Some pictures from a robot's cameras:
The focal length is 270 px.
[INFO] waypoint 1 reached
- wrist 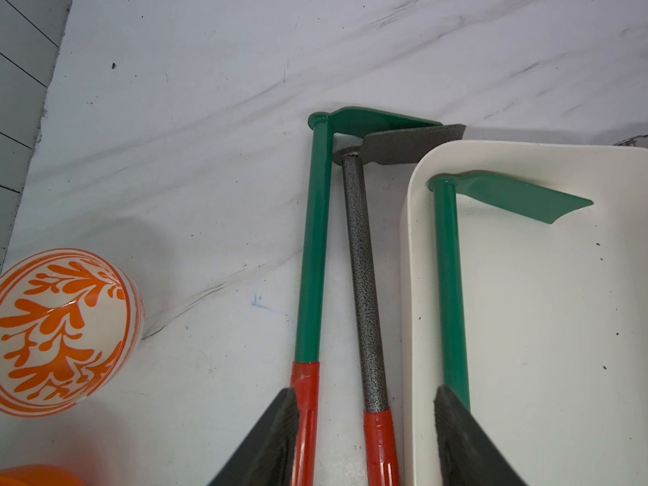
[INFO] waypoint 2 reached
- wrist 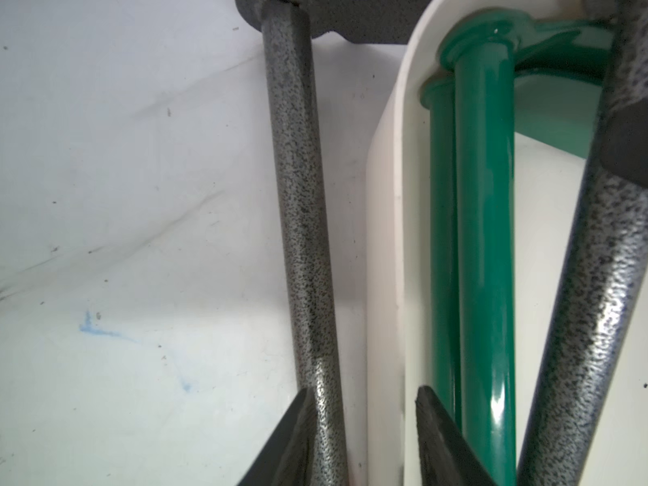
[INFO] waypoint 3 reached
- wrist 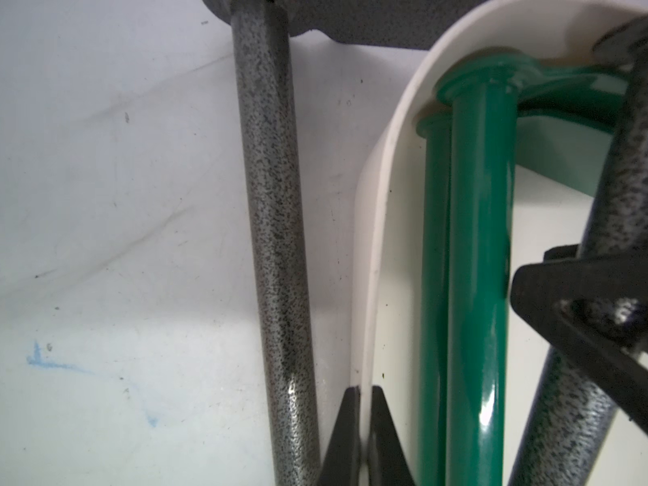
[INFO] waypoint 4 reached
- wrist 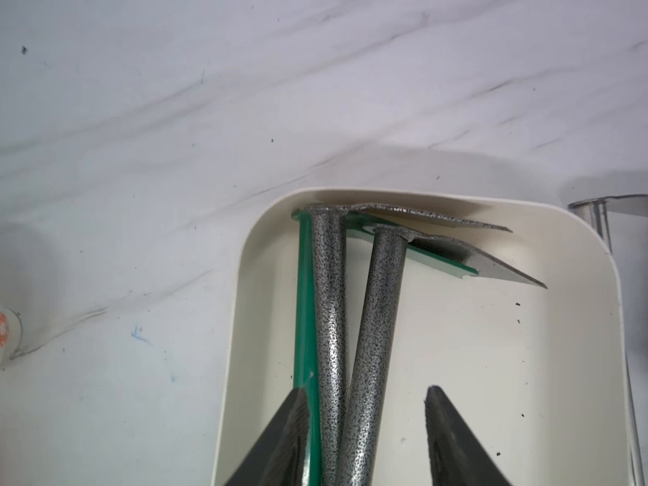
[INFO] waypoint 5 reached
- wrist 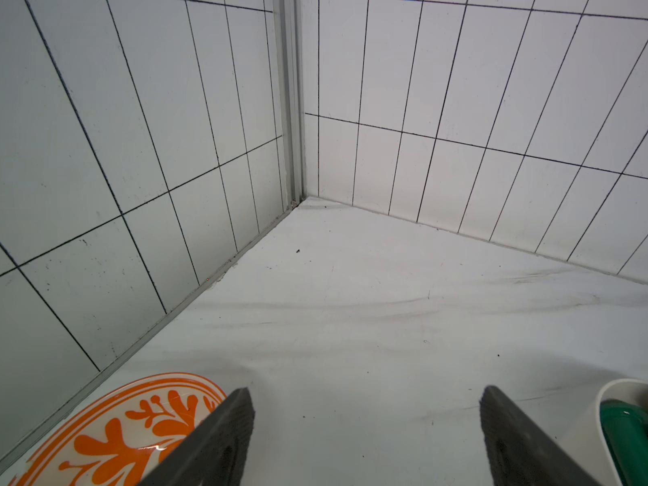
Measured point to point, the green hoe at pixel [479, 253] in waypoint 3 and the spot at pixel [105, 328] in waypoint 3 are sixteen centimetres apart.
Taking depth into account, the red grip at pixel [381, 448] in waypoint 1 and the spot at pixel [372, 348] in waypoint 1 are eight centimetres apart.
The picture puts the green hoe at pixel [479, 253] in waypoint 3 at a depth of nine centimetres.
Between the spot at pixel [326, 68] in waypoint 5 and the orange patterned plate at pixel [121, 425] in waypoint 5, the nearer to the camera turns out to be the orange patterned plate at pixel [121, 425] in waypoint 5.
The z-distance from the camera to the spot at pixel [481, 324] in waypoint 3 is nine centimetres.
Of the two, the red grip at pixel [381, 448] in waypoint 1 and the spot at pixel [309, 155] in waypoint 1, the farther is the spot at pixel [309, 155] in waypoint 1.
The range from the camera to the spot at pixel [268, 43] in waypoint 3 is eleven centimetres.
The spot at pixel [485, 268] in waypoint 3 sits nine centimetres from the camera.
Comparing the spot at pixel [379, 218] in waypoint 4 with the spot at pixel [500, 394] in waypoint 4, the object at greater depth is the spot at pixel [500, 394] in waypoint 4.
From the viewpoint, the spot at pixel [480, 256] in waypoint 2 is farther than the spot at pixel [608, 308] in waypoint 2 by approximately three centimetres.
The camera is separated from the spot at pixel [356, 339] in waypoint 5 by twenty-nine centimetres.
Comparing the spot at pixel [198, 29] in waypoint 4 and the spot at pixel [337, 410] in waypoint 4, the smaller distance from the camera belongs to the spot at pixel [337, 410] in waypoint 4.
